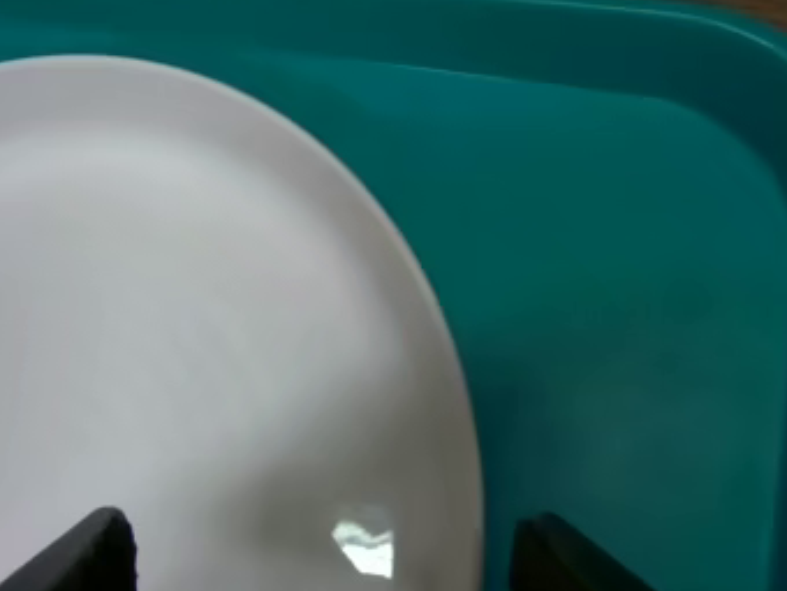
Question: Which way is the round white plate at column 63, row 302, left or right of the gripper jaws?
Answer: left

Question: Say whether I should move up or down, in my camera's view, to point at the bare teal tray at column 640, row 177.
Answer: up

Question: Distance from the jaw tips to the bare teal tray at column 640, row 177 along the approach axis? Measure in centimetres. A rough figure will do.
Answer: 8

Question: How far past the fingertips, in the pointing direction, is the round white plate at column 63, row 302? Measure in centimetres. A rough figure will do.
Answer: 8

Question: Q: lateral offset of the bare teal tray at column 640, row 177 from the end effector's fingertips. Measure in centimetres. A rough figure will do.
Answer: right 7

